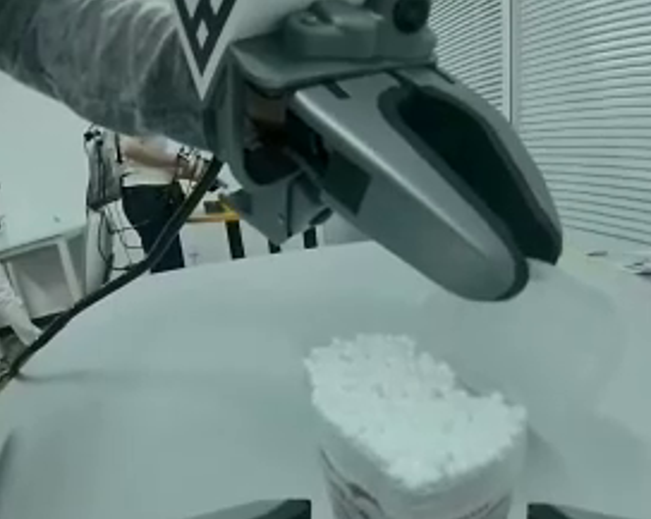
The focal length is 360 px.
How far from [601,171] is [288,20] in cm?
89.2

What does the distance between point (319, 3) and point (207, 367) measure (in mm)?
252

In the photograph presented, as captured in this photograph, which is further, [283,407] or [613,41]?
[613,41]

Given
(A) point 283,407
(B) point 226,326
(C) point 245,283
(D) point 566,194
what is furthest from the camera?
(D) point 566,194

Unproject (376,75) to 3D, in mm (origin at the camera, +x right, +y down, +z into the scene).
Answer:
(19, -78, 149)

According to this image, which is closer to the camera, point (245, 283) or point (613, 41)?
point (245, 283)

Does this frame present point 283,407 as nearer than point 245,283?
Yes

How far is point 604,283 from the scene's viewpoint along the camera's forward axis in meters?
0.349

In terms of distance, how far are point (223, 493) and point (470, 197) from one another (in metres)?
0.170

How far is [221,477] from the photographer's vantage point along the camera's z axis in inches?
6.50

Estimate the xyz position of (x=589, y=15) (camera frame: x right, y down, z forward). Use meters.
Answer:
(0.591, -0.635, 0.670)

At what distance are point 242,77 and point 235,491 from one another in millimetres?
176

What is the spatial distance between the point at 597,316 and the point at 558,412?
0.166 meters

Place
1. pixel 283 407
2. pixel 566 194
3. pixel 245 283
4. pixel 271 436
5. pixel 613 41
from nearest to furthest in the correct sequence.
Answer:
1. pixel 271 436
2. pixel 283 407
3. pixel 245 283
4. pixel 613 41
5. pixel 566 194

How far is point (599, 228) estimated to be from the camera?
2.410ft

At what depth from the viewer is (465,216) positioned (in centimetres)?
11.0

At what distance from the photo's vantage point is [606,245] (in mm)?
605

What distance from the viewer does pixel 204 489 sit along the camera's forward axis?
15.8cm

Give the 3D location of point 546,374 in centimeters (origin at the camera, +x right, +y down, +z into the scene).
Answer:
(14.8, 7.5, 20.4)

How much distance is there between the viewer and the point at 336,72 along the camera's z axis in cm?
13.6

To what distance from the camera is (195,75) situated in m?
0.152

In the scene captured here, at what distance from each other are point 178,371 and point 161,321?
0.446 feet

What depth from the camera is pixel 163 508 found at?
14.8 centimetres
